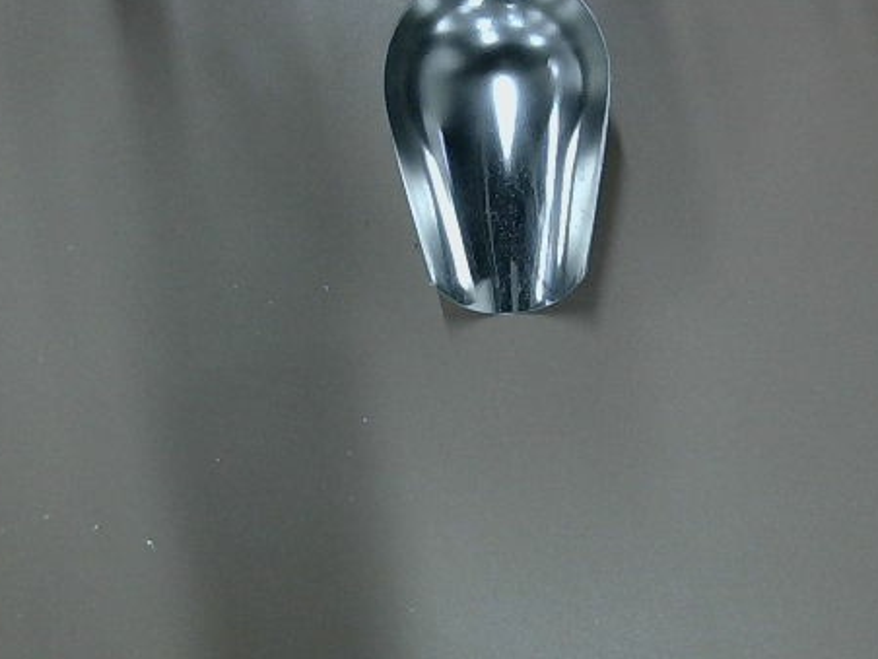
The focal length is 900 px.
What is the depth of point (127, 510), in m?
0.414
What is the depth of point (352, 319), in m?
0.415
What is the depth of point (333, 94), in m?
0.425
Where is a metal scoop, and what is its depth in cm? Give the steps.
Location: (496, 59)
Edges: (385, 74), (608, 74)
Span in the image = 608 - 385 = 223 px
Physical span ≈ 9.5 cm
Depth = focal length * physical span / span in the image = 900 * 9.5 / 223 = 38.3 cm
